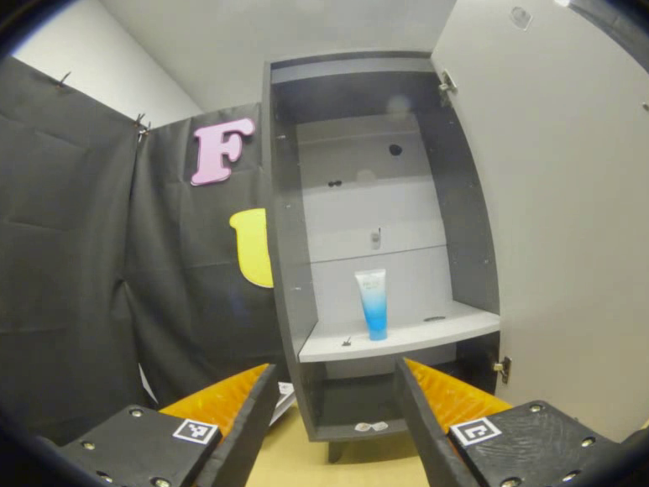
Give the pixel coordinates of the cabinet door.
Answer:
(590, 210)

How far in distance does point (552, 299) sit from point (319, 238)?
590 mm

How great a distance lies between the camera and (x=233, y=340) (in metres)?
0.935

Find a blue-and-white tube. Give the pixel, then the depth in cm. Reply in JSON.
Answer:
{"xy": [372, 302], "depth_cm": 46.4}

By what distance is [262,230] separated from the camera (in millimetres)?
991

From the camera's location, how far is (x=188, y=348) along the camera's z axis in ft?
3.066

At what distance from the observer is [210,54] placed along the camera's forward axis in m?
1.945

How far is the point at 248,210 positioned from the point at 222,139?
1.451 feet

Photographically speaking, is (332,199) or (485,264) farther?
(332,199)

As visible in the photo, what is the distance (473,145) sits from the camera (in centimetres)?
42.6

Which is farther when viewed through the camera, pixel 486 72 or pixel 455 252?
pixel 455 252

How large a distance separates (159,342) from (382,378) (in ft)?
2.968

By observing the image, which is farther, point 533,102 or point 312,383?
point 312,383

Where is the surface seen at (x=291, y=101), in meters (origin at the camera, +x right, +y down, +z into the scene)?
(-0.088, -0.416, 0.599)

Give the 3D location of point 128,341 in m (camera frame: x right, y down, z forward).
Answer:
(-0.821, 0.463, 0.820)

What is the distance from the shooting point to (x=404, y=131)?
2.506 feet

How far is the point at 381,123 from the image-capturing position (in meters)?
0.775

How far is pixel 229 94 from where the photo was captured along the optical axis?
8.829ft

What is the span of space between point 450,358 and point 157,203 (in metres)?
1.305
